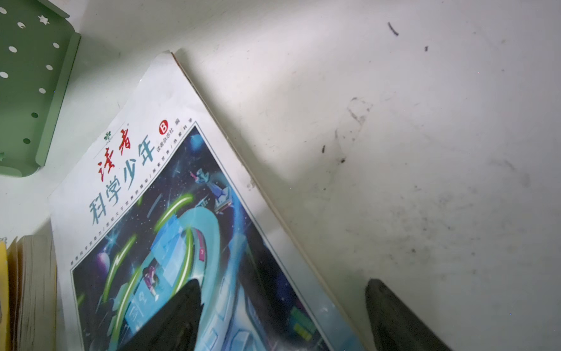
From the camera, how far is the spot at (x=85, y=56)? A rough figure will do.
~26 centimeters
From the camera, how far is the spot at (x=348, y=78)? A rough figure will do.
~12 centimeters
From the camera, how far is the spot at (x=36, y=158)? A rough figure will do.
~24 centimeters
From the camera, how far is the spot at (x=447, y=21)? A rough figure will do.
~10 centimeters
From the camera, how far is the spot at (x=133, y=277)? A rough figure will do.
~15 centimeters
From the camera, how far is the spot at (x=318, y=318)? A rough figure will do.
~10 centimeters
